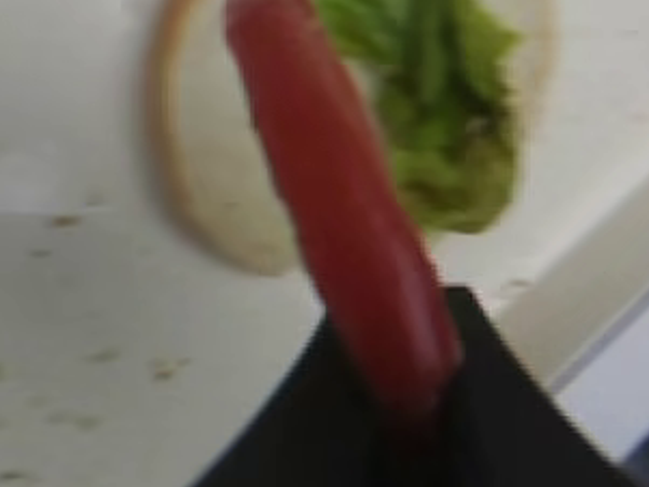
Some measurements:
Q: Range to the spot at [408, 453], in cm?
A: 9.8 cm.
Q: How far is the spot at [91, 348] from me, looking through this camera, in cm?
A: 22.7 cm.
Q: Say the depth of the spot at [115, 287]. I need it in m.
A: 0.225 m.
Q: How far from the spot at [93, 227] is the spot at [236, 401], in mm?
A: 53 mm.
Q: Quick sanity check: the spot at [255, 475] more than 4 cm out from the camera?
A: Yes.
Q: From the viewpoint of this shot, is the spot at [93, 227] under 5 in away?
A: No.
